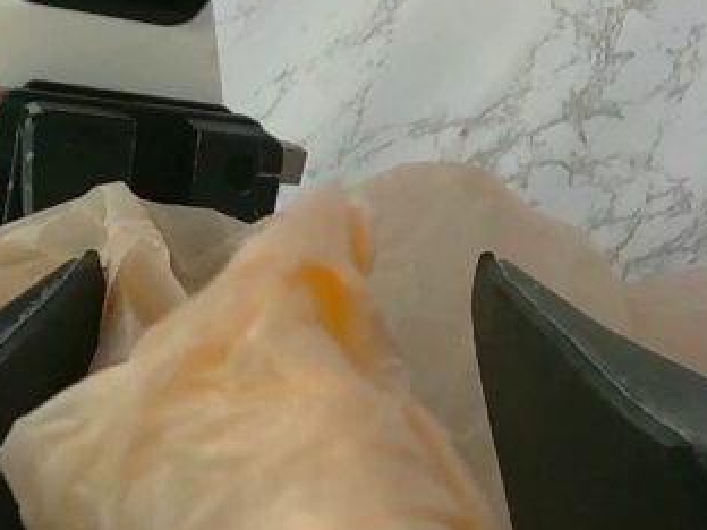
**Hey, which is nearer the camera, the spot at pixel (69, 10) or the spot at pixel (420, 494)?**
The spot at pixel (420, 494)

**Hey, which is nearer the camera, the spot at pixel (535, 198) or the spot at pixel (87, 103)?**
The spot at pixel (87, 103)

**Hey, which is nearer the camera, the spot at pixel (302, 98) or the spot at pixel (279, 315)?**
The spot at pixel (279, 315)

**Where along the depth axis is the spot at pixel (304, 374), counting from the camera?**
10.4 cm

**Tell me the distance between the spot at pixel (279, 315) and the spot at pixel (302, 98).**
46.1 cm

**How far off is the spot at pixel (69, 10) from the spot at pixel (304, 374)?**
11.5 cm

